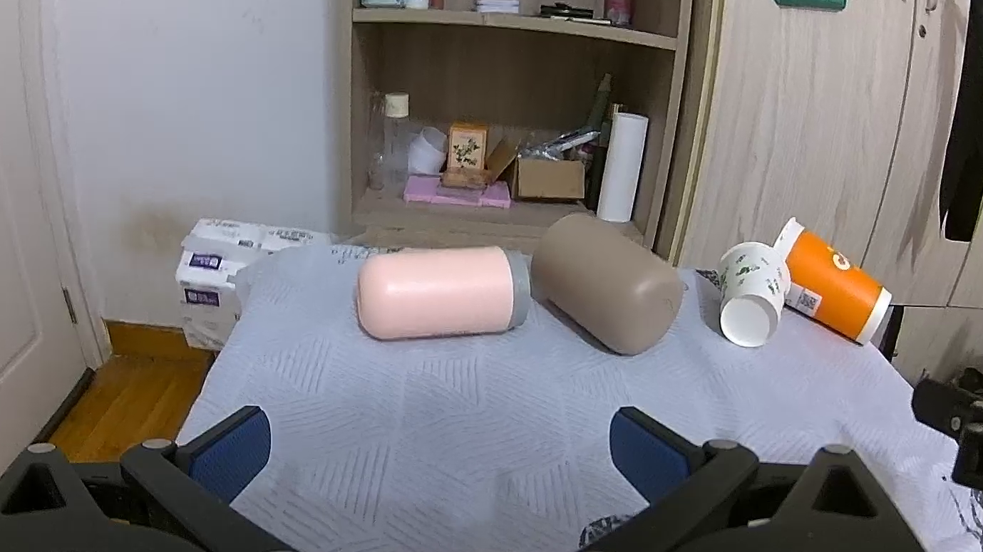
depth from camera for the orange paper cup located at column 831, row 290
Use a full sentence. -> The distance between the lens and the orange paper cup located at column 831, row 290 is 0.395 metres.
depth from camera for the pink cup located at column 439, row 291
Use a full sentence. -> The distance between the lens and the pink cup located at column 439, row 291 is 0.349 metres.
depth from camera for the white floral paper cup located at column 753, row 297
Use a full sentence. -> The distance between the lens and the white floral paper cup located at column 753, row 297 is 0.366 metres.
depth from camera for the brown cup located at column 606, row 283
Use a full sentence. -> The distance between the lens and the brown cup located at column 606, row 283 is 0.351 metres.
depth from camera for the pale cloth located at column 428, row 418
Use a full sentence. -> The distance between the lens and the pale cloth located at column 428, row 418 is 0.303 metres.
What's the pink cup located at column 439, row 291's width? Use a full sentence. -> The pink cup located at column 439, row 291 is approximately 0.060 metres in width.
